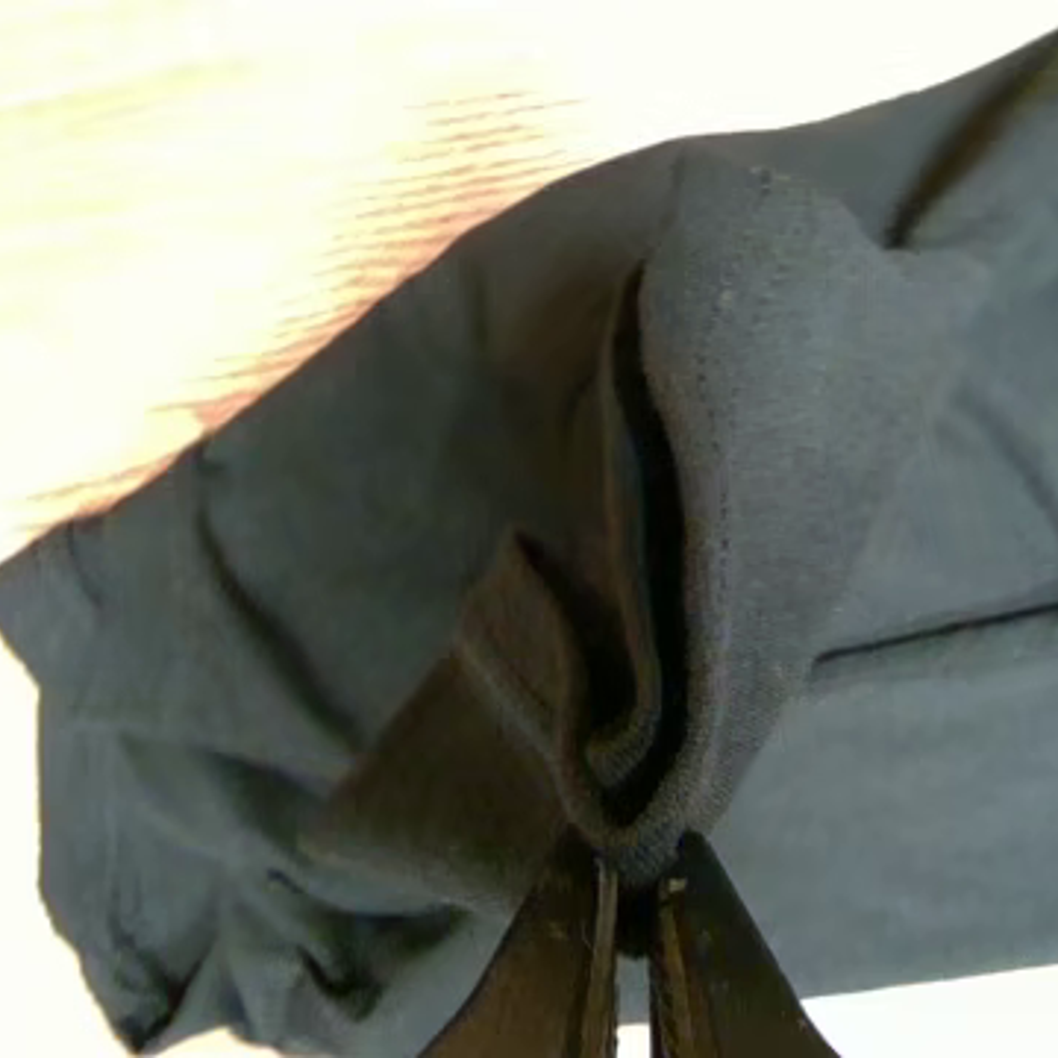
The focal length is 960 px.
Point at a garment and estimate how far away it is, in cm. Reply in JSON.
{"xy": [915, 504], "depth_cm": 27.2}
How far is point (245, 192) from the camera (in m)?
0.260
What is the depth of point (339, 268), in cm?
26.5
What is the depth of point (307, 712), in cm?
26.7
